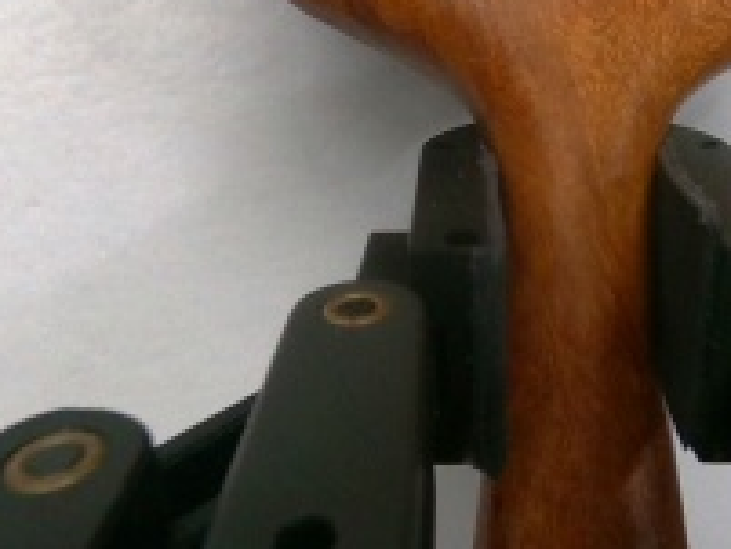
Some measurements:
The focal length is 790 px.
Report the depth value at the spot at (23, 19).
14.0 cm
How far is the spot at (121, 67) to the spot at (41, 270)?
3.5 cm
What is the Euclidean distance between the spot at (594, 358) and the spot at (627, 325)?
0.6 cm
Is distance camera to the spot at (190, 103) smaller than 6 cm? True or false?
false
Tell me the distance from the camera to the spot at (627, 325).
8.6 cm
